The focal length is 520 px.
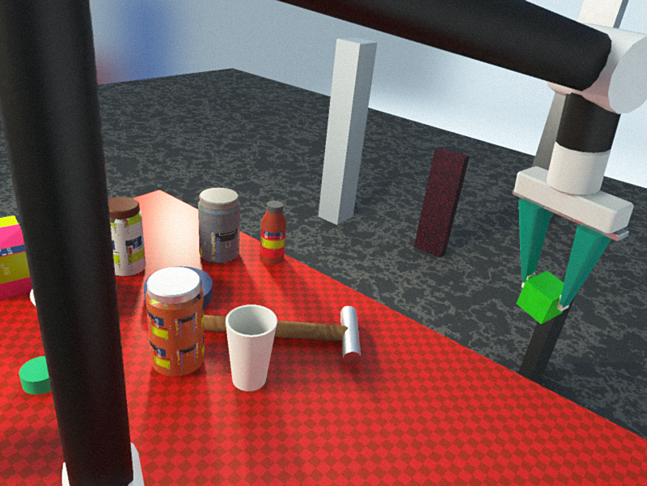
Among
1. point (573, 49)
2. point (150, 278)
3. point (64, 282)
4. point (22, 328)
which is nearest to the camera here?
point (64, 282)

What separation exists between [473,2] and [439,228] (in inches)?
101.63

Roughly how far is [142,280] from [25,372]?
0.264 meters

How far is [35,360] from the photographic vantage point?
67.8 cm

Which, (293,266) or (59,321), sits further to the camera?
(293,266)

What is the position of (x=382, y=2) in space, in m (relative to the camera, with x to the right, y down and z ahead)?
(0.035, -0.144, 0.310)

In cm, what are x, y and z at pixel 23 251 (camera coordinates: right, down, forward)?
(-46.6, 1.3, 79.9)

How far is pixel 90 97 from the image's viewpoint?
0.273 metres

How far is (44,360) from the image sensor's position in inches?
26.72

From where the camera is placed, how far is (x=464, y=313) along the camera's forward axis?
8.125ft

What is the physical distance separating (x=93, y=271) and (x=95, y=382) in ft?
0.287

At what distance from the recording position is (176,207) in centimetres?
114.6

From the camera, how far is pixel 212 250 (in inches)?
37.19

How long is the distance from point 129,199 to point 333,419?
1.642 ft

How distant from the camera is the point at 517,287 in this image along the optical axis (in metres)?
2.735

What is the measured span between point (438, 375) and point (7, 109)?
25.74 inches

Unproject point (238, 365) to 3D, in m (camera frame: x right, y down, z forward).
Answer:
(-0.110, 0.160, 0.672)

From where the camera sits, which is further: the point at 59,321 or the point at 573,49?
the point at 573,49

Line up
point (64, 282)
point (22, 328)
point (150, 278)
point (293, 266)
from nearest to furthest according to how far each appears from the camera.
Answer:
point (64, 282) < point (150, 278) < point (22, 328) < point (293, 266)

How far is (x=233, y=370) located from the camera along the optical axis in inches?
27.08

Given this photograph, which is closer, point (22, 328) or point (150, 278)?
point (150, 278)

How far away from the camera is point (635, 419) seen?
6.506ft

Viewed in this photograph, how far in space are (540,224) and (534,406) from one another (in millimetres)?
310
